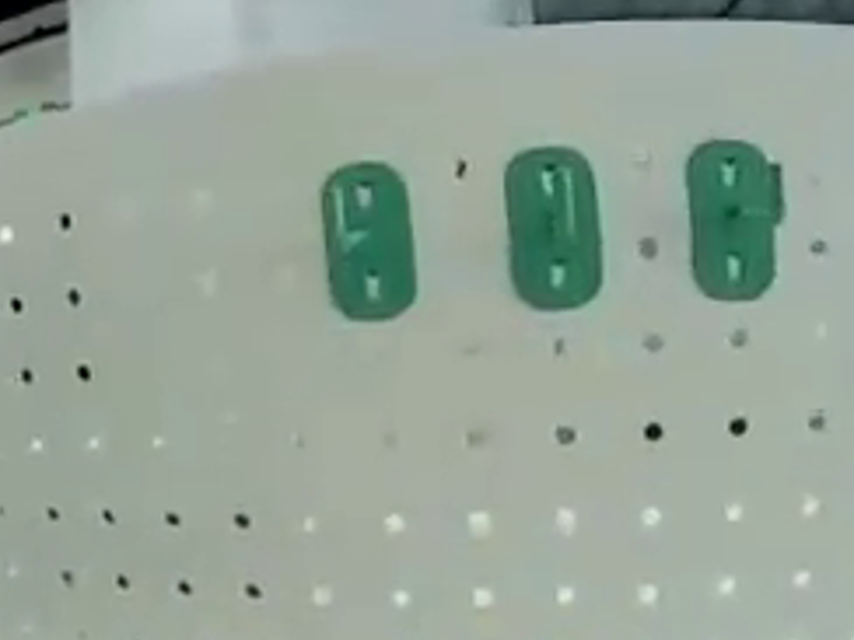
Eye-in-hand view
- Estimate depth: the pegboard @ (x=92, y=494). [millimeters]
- About 249 mm
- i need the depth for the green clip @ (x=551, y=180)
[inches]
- About 7.6 in
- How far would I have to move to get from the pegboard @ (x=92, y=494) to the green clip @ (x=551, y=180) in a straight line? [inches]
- About 7.2 in
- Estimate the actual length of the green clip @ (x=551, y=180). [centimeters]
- About 4.5 cm
